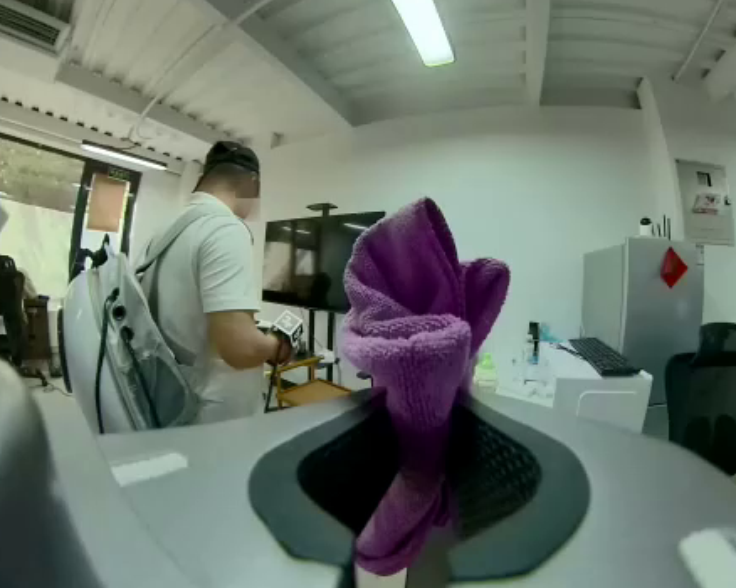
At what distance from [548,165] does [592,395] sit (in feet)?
5.125

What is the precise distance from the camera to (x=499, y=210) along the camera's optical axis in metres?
1.504

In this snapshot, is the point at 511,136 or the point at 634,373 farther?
the point at 511,136

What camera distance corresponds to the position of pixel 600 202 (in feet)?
3.743

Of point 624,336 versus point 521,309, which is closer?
point 624,336

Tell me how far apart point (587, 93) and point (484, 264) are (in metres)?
2.358

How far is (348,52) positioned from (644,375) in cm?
234.5

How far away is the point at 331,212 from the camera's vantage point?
7.290 feet

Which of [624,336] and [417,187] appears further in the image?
[417,187]

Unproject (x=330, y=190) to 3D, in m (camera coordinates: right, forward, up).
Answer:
(-0.371, 2.241, 0.930)

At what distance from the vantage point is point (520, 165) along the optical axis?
4.618ft

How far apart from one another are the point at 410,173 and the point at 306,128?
4.625 ft

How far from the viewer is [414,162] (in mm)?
1817

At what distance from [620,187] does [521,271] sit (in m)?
0.940

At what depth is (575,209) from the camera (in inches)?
48.70

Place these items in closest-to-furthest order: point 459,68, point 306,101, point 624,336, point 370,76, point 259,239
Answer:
point 624,336, point 459,68, point 370,76, point 306,101, point 259,239

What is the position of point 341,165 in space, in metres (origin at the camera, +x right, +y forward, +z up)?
(-0.275, 2.177, 1.157)

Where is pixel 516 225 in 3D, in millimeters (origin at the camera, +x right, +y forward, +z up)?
(980, 1452, 451)

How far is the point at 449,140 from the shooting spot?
5.452 ft

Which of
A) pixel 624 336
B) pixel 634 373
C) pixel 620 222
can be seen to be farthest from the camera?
pixel 620 222

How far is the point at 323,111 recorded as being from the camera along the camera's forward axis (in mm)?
2070

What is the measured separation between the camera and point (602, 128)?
106.2 centimetres

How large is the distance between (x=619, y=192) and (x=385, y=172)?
1785mm
